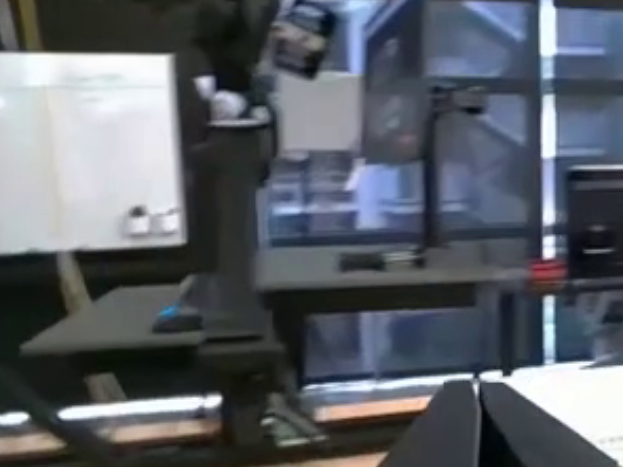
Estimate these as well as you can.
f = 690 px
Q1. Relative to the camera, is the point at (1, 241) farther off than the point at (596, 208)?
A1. Yes.

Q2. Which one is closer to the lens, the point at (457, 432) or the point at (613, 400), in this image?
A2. The point at (457, 432).

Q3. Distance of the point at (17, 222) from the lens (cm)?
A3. 333.8 cm.

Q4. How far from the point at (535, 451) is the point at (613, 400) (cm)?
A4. 19.9 cm.

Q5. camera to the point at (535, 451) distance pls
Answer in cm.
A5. 7.3 cm.

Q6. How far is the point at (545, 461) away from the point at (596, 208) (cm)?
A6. 254.3 cm.

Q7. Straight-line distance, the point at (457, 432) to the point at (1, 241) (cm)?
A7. 354.6 cm.

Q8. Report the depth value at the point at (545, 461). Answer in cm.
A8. 7.1 cm.

